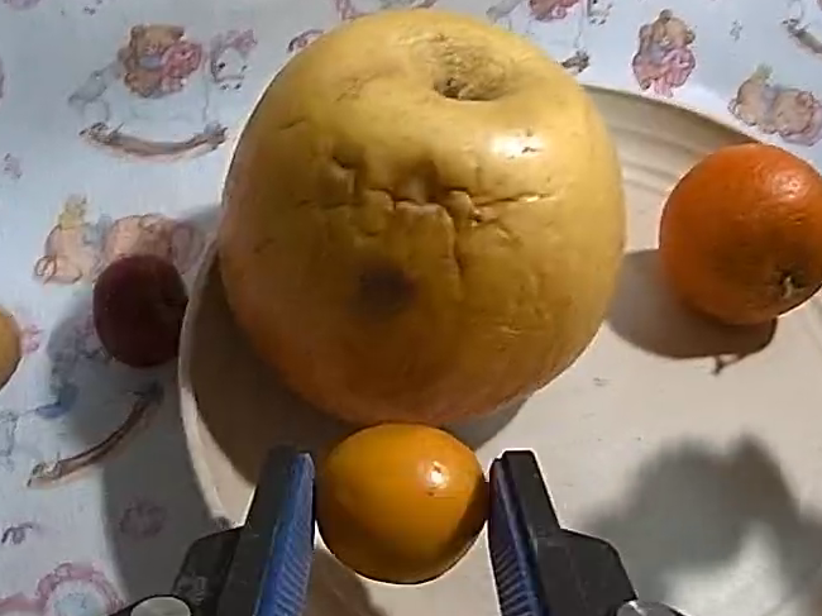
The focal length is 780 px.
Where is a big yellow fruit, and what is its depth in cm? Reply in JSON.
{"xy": [420, 210], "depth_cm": 12.9}
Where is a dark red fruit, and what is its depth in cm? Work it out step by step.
Position in the image: (139, 296)
Opposite edges: (140, 254), (140, 367)
Span in pixels = 367 − 254 = 113 px
True span ≈ 2.7 cm
Depth = focal length × true span ÷ span in pixels = 780 × 2.7 ÷ 113 = 18.6 cm
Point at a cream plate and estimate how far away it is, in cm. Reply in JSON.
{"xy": [778, 485], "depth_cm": 16.8}
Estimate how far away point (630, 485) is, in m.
0.168
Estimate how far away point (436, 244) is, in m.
0.130
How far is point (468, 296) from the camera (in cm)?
13.3
